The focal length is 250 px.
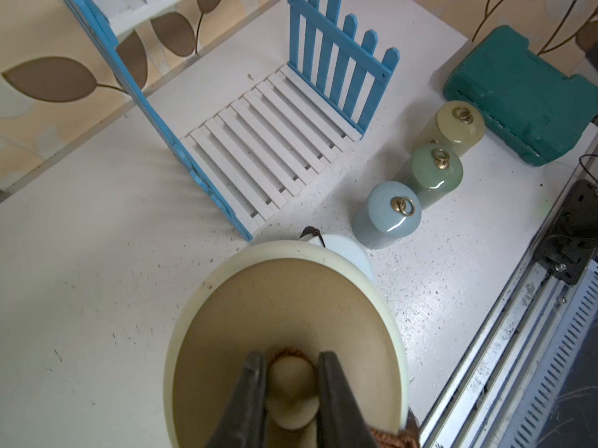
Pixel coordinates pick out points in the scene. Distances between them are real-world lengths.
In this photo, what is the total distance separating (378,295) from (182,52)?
24.14 inches

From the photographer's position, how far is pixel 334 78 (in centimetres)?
44.3

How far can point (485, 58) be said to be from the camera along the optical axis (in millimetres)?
496

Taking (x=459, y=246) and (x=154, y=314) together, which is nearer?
(x=154, y=314)

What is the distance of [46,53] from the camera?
0.360 meters

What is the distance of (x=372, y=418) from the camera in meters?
0.099

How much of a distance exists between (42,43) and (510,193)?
80.1 centimetres

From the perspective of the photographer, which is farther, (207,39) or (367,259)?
(207,39)

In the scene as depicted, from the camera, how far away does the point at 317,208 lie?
0.441m

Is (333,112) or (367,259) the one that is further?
(333,112)

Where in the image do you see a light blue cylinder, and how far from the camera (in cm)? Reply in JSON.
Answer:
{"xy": [390, 217], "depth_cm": 34.8}

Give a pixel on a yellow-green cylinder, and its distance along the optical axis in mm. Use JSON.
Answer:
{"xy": [458, 124], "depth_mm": 400}

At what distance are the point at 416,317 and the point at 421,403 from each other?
0.360 ft

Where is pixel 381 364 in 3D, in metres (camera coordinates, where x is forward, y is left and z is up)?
(0.106, -0.034, -0.055)

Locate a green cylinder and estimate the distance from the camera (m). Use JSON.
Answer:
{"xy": [435, 175], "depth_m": 0.374}

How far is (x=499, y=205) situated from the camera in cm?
46.9

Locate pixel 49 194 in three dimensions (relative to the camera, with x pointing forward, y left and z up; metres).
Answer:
(0.415, 0.426, 0.048)

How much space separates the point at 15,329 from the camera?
35.5 centimetres

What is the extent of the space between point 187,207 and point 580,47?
0.847m

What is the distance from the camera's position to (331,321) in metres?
0.105
